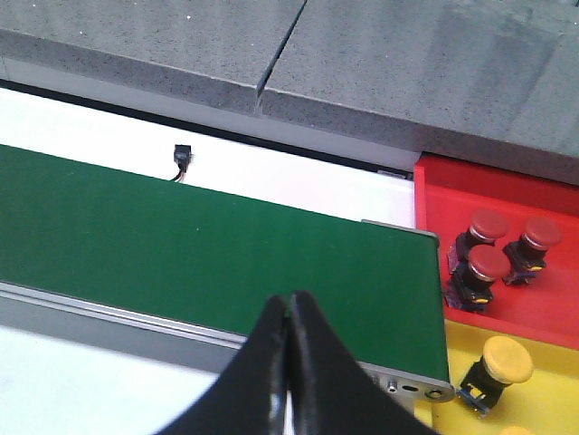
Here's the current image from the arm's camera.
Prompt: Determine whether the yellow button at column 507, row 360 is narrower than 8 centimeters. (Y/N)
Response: Y

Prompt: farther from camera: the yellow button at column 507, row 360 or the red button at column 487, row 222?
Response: red button

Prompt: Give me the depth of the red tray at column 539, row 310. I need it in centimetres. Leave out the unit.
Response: 47.6

